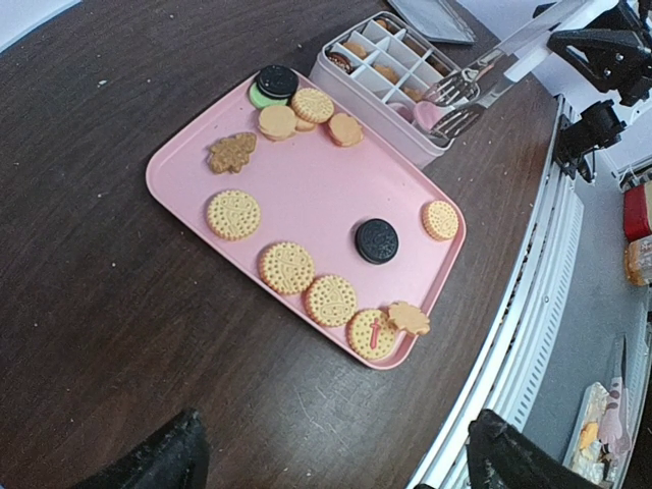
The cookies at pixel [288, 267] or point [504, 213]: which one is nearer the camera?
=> the cookies at pixel [288, 267]
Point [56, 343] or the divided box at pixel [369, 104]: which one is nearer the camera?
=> point [56, 343]
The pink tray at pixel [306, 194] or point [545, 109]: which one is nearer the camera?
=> the pink tray at pixel [306, 194]
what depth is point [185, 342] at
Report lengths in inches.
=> roughly 10.3 in
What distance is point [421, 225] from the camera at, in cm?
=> roughly 38.0 cm
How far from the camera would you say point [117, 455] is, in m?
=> roughly 0.212 m
